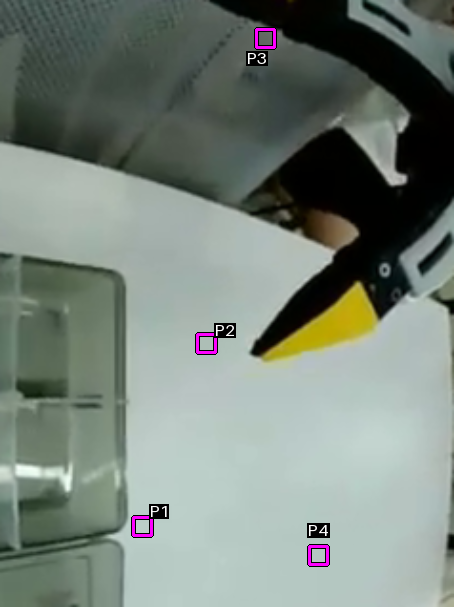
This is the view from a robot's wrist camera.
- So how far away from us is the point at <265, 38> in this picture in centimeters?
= 25.1
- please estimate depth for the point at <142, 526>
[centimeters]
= 24.1
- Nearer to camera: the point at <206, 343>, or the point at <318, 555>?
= point at <206, 343>
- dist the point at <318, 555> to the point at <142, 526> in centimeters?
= 20.1
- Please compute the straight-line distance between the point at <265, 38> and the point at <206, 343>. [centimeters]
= 19.9
